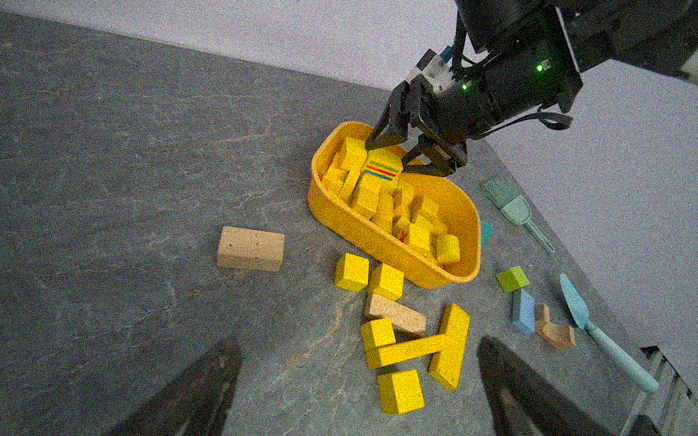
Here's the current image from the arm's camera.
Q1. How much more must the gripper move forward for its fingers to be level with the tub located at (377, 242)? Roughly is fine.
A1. 18 centimeters

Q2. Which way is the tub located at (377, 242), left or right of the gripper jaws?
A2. right

